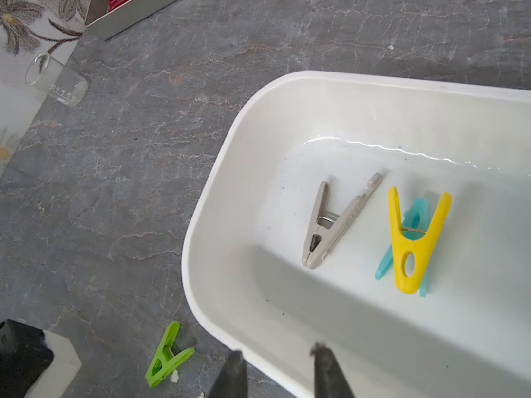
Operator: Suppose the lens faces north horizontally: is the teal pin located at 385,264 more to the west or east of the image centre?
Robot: East.
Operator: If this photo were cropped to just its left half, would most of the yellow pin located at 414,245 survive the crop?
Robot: No.
